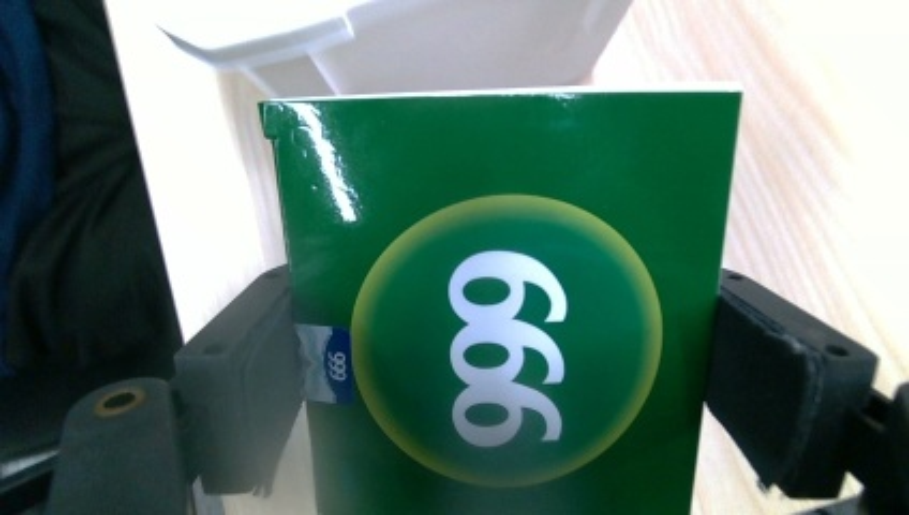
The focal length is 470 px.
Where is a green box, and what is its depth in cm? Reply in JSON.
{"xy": [507, 215], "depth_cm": 7.6}
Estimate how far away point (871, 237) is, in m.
0.241
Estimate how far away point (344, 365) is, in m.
0.084
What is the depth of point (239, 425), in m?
0.066
